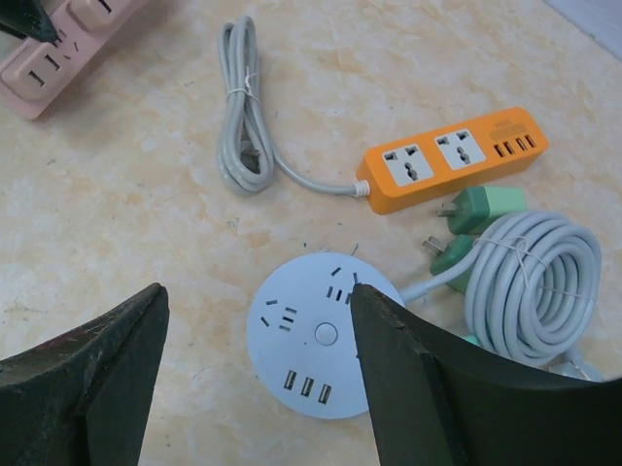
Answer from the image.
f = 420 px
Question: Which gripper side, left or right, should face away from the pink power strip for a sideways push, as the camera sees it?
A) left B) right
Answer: B)

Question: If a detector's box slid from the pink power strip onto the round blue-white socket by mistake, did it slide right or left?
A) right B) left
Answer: A)

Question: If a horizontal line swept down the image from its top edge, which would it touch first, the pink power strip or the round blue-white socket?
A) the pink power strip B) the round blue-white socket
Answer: A)

